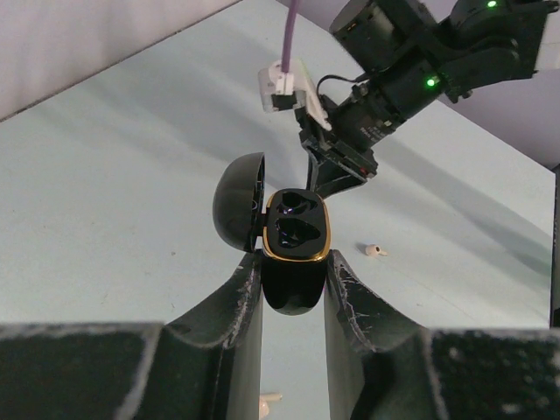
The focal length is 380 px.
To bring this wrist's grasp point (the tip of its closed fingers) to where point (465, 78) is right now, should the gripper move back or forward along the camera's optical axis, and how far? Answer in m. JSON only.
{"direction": "forward", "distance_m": 0.179}

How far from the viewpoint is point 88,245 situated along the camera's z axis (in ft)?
1.266

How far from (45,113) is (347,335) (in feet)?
1.654

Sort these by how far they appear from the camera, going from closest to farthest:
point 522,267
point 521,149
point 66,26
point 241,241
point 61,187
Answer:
point 241,241 < point 61,187 < point 66,26 < point 522,267 < point 521,149

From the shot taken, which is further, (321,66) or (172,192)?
(321,66)

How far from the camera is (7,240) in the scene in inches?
14.50

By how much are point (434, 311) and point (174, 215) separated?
33.2 centimetres

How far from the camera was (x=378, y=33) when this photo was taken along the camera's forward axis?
1.064 ft

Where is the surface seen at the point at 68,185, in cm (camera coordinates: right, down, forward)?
(-22.7, -2.7, 41.8)

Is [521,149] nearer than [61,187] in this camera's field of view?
No

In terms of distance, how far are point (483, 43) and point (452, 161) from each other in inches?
14.03

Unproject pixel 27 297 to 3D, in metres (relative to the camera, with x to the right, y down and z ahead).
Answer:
(-0.223, 0.078, 0.345)

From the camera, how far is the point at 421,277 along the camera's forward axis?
476mm

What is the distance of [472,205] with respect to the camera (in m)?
0.586

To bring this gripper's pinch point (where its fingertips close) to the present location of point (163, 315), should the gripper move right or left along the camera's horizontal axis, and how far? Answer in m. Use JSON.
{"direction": "left", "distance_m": 0.119}

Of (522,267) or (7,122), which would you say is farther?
(522,267)

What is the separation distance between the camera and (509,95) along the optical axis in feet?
2.373

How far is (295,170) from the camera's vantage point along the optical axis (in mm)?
520

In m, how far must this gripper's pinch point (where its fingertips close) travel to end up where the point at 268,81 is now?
0.240

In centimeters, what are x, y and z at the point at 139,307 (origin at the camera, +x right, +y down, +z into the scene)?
(-13.3, 9.3, 36.5)

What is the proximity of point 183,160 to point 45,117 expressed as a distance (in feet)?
0.540

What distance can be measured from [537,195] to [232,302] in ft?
2.440

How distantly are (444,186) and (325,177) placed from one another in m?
0.265

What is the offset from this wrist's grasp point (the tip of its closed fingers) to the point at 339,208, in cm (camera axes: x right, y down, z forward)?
(7.4, -2.1, 35.5)

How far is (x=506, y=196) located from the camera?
62.7cm

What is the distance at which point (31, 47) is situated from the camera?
0.430 meters

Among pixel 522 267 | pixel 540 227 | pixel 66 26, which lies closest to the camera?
pixel 66 26
